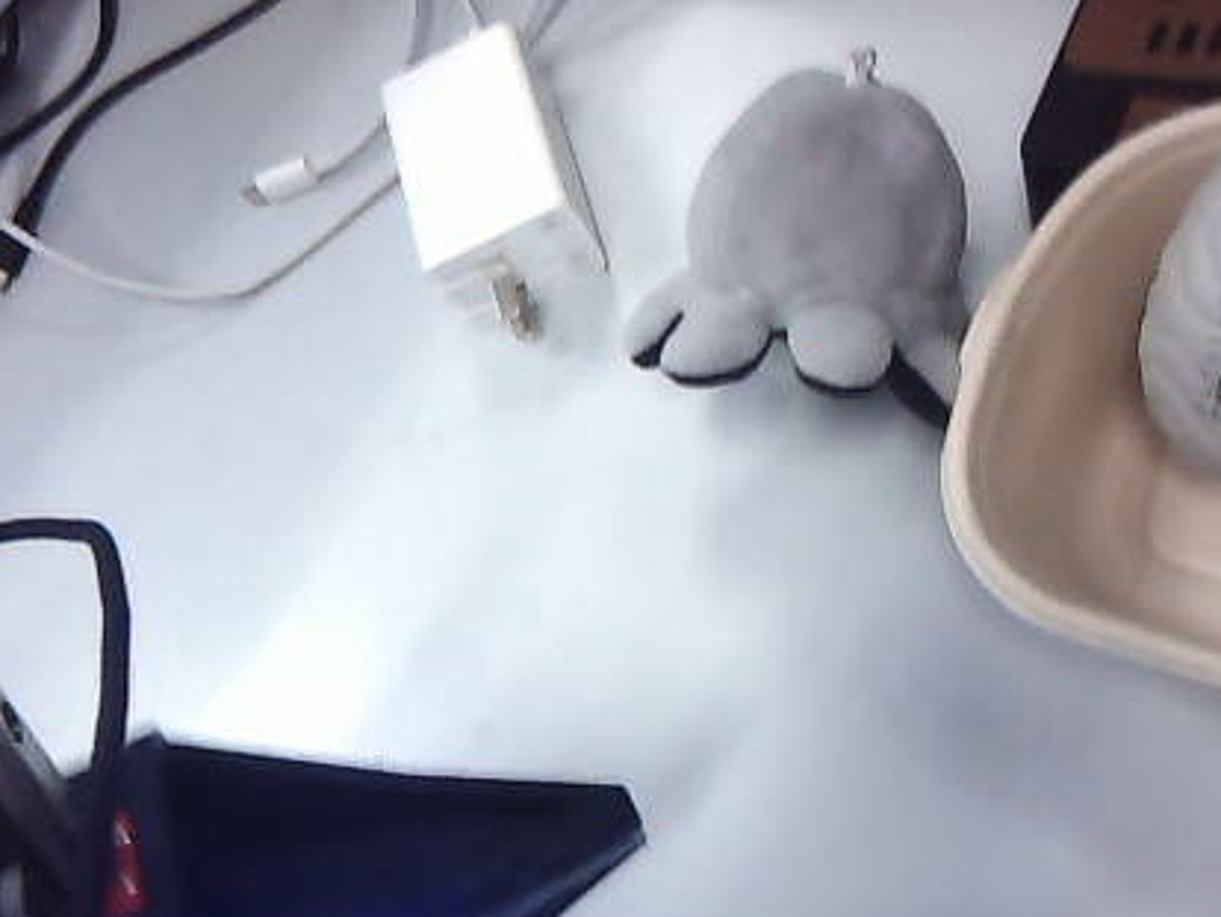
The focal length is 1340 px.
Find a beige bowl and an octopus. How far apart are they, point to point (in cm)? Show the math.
Beige bowl: at (1060, 555), depth ≈ 28.4 cm
Octopus: at (806, 240), depth ≈ 27.3 cm
Difference in the image plane ≈ 8.4 cm
Depth difference = 28.4 - 27.3 = 1.1 cm
Distance = √(difference in the image plane² + depth difference²) = √(8.4² + 1.1²) = 8.5 cm
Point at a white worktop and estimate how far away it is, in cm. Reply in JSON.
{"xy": [880, 809], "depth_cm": 29.6}
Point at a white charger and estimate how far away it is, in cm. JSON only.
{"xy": [491, 172], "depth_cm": 35.4}
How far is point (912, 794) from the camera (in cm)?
29.4
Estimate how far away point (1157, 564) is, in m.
0.289
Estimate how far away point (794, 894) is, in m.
0.297
